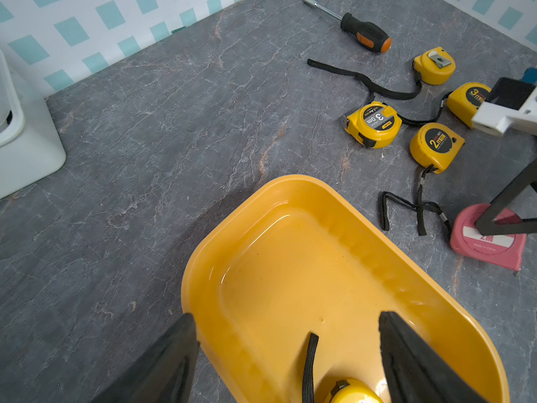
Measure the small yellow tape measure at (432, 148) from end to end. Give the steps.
Actual span ~ 6.0 cm
Opposite edges: (421, 165), (448, 127)
Span in the image = sqrt((448 - 421)**2 + (165 - 127)**2) = 47 px
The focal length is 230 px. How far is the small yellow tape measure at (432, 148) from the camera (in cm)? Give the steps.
Depth = focal length * actual span / span in the image = 230 * 6.0 / 47 = 29.4 cm
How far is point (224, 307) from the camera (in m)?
0.233
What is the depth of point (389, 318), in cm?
8.6
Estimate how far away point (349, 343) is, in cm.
22.5
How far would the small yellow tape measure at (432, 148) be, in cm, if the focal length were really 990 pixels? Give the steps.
Depth = focal length * actual span / span in the image = 990 * 6.0 / 47 = 126.4 cm
